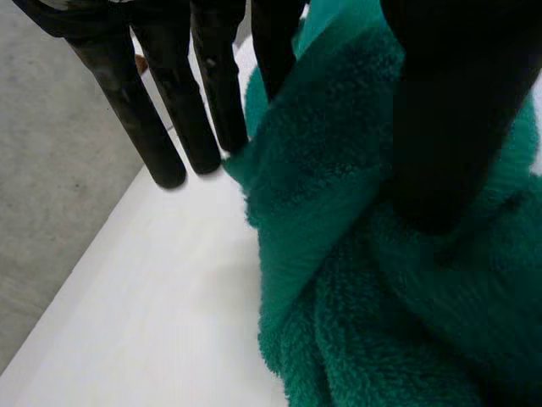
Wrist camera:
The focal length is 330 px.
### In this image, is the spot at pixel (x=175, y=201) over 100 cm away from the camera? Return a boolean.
false

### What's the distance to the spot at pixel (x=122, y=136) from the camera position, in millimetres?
Somewhere near 693 mm.

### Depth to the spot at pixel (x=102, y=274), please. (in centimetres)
44.0 cm.

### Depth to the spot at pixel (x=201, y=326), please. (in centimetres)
Estimated at 22.0 cm.

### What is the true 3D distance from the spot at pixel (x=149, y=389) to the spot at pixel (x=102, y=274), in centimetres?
It comes to 26.7 cm.

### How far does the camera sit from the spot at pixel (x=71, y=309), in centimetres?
It's roughly 44.0 cm from the lens.

